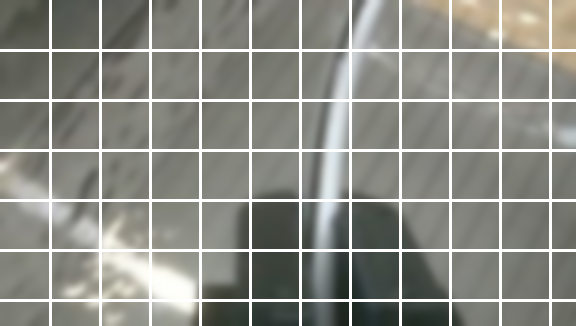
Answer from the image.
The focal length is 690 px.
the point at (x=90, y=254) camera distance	23.5cm
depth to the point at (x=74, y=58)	25.6cm
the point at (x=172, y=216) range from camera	24.5cm
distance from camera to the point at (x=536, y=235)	24.6cm
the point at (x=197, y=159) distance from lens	25.6cm
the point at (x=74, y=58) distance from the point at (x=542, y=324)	19.1cm
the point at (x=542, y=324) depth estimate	23.1cm
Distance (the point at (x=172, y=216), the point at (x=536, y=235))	12.9cm
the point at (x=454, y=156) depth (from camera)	25.9cm
